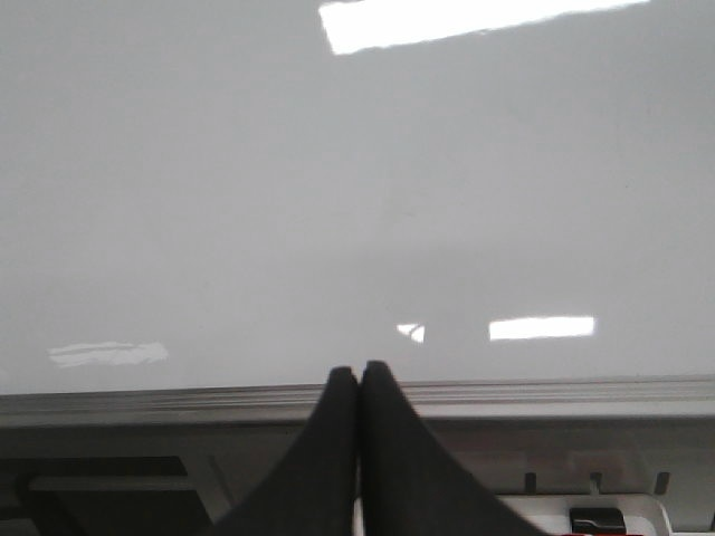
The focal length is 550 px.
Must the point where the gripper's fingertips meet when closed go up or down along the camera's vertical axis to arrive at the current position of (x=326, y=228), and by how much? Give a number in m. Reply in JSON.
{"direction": "up", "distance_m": 0.047}

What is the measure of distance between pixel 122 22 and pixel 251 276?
0.156 meters

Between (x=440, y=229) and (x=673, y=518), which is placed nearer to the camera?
(x=440, y=229)

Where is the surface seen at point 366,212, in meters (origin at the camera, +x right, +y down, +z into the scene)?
(0.003, -0.023, 0.285)

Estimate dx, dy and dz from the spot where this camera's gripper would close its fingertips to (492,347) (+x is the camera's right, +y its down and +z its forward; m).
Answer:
(0.065, 0.014, 0.159)

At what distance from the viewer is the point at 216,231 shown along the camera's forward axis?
0.979ft

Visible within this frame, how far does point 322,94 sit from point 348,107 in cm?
1.5

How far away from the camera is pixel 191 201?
0.300 metres

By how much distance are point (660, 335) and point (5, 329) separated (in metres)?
0.356

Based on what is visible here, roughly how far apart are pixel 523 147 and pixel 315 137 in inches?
4.17

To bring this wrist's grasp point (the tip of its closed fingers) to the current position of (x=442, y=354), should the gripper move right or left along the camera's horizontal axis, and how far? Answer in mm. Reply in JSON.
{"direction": "right", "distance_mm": 41}

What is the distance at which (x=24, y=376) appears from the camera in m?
0.319

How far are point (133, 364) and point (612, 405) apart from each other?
0.251 m

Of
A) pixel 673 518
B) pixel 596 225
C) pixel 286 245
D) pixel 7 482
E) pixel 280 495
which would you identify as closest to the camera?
pixel 280 495

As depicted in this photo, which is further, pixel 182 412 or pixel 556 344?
pixel 182 412

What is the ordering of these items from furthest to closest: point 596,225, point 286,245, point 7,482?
point 7,482 → point 286,245 → point 596,225

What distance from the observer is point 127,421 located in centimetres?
30.0

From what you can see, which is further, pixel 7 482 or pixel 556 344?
pixel 7 482

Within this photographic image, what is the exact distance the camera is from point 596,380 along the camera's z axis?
0.872ft

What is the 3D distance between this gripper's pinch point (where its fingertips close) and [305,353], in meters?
0.178

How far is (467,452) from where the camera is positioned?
312 mm

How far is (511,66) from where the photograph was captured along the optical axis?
27.1 centimetres

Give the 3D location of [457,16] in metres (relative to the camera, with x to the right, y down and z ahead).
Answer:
(0.047, -0.119, 0.274)

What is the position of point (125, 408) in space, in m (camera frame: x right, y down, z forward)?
(-0.130, 0.083, 0.303)

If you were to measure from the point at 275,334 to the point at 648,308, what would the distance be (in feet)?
0.613

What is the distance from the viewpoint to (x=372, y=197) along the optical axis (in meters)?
0.284

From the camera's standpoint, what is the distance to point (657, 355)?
263mm
